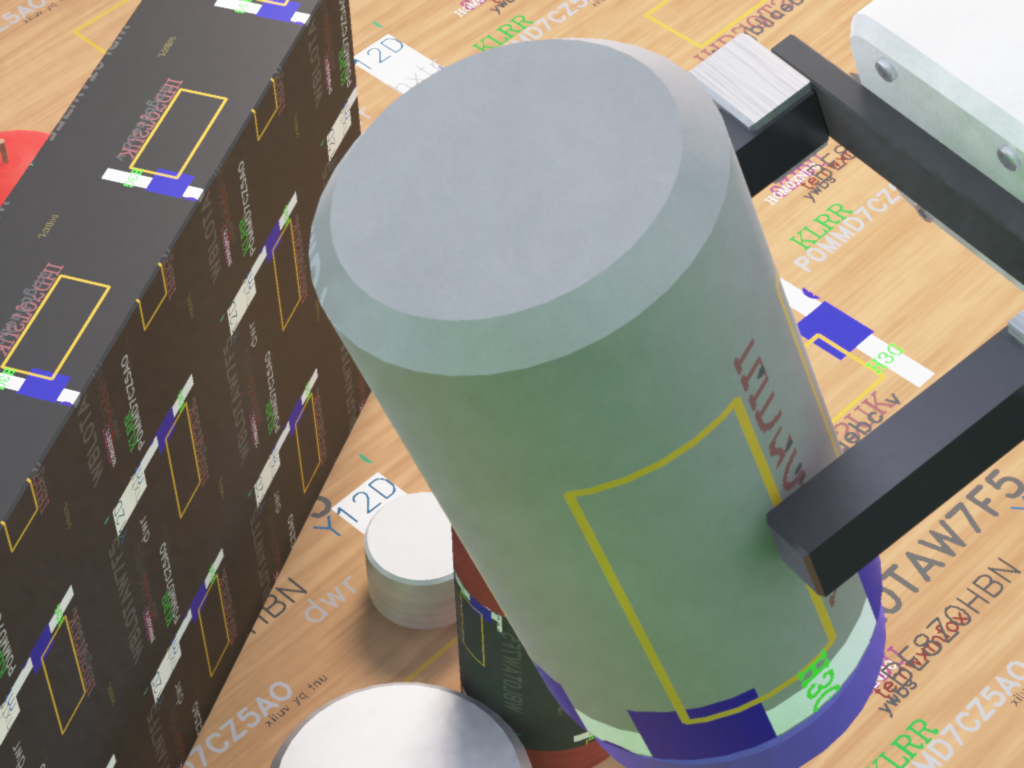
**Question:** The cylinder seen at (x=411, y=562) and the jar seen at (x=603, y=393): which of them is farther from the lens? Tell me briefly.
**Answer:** My answer is the cylinder.

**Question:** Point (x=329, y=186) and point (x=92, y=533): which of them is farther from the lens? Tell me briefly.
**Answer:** My answer is point (x=92, y=533).

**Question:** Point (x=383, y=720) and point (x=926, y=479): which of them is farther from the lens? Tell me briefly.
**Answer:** My answer is point (x=383, y=720).

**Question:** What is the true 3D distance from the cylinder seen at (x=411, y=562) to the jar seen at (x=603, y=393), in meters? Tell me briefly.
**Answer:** Estimated: 0.455 m.

